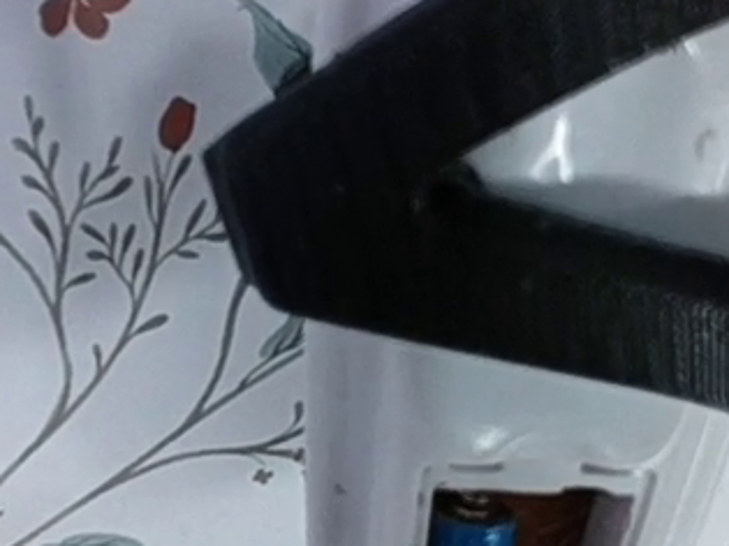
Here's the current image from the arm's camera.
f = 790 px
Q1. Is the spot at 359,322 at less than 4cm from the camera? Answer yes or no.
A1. no

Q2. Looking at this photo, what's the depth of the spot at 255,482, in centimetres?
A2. I'd say 16.4cm.

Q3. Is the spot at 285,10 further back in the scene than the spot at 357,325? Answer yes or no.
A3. yes

